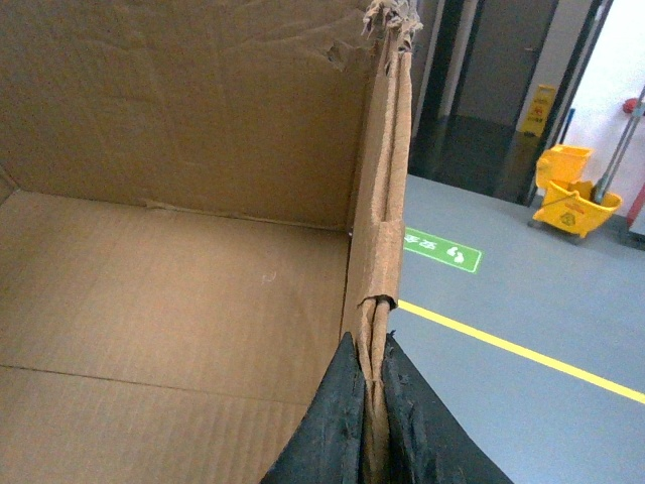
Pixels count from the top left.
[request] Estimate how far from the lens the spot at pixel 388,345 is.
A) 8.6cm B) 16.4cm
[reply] A
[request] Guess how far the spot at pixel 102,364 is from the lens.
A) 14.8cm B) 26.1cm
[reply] B
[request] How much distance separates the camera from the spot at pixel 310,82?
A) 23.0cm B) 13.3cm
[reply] A
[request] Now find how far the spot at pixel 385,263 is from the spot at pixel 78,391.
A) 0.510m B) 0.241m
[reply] B
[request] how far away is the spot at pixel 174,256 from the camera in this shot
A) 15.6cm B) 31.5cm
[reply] B
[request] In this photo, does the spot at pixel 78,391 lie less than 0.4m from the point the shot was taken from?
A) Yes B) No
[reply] A
